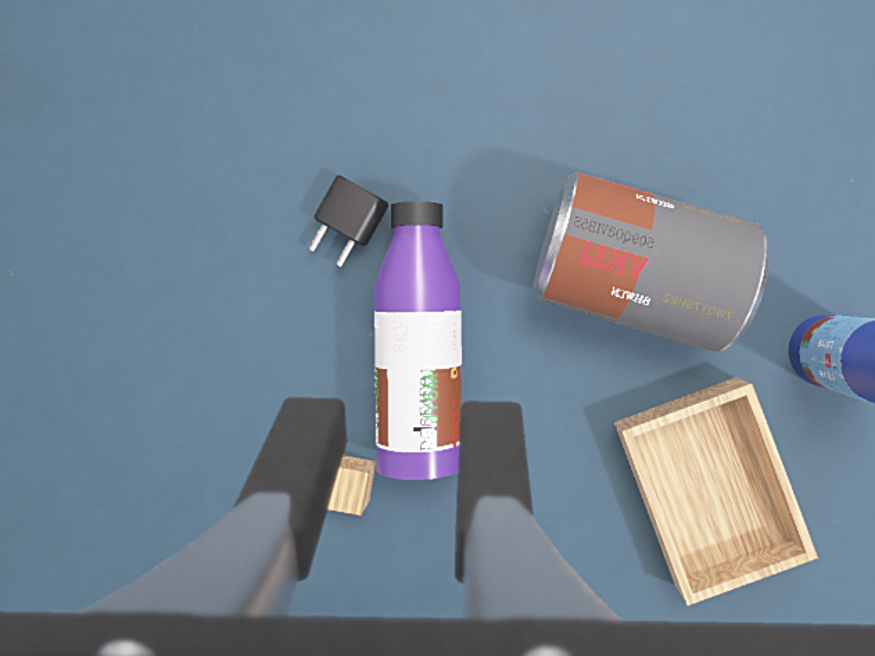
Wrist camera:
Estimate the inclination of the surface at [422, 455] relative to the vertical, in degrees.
80°
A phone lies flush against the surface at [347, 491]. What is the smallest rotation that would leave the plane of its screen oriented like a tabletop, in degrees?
0°
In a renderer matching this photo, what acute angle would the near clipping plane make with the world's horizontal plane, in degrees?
6°
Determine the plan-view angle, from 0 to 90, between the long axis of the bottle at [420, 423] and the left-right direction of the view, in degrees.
89°
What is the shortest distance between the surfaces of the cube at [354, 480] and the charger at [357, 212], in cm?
11.5 cm
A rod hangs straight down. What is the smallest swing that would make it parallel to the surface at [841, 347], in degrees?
0°
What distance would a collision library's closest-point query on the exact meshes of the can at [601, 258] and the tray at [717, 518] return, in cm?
2.8 cm
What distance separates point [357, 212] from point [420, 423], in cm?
12.8 cm
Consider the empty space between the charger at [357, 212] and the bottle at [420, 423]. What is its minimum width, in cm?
0.7 cm
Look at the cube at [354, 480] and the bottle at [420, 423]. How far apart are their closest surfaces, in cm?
0.6 cm
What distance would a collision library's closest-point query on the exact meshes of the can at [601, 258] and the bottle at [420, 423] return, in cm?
4.1 cm
